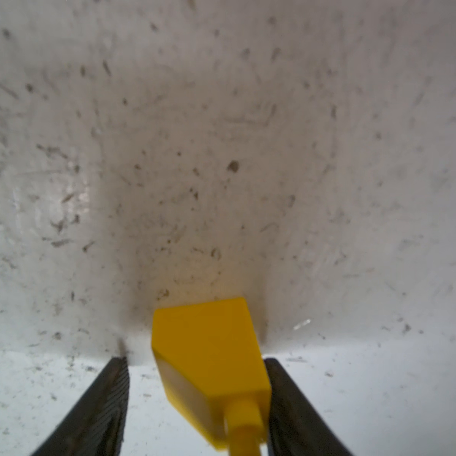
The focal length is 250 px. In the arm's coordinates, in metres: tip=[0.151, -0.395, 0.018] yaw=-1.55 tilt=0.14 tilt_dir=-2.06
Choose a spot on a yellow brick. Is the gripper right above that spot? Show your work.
Yellow brick: at (206, 347)
Going straight down, the gripper lands at: (194, 372)
Gap right in the image ≈ 0.003 m
Gap up in the image ≈ 0.027 m
Image right, in the arm's axes = (cos(yaw), sin(yaw)) = (cos(-1.55), sin(-1.55)) = (0.021, -1.000)
Image up, in the arm's axes = (-sin(yaw), cos(yaw)) = (1.000, 0.021)
Move = gap right × image right + gap up × image up = 0.003 × (0.021, -1.000) + 0.027 × (1.000, 0.021) = (0.027, -0.002) m
Goal = tip + move = (0.151, -0.395) + (0.027, -0.002) = (0.178, -0.397) m
Distance to move = √(0.027² + (-0.002)²) = 0.027 m
Lined up (within 0.02 m)? 0.027 ≥ 0.02, so no
